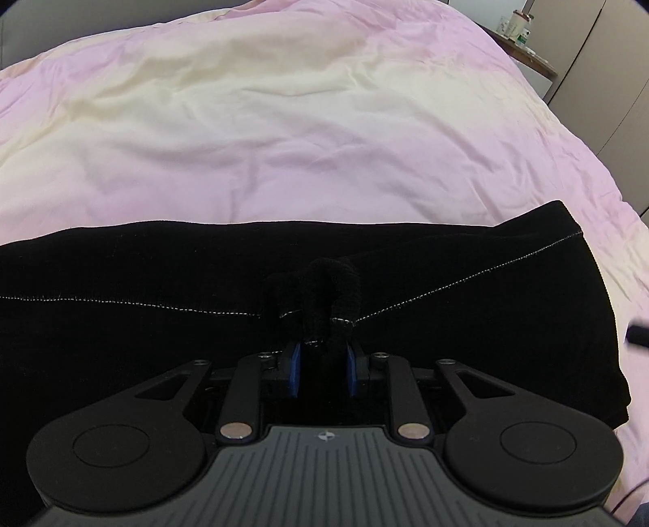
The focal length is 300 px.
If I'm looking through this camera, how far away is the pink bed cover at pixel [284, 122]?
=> 26.4 cm
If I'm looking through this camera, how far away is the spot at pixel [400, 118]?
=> 32.4 cm
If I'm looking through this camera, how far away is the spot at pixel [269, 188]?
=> 22.5 cm
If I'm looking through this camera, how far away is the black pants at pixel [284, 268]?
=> 15.5 cm
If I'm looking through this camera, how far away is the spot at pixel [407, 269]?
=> 16.4 cm
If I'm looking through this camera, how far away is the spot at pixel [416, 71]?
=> 40.8 cm
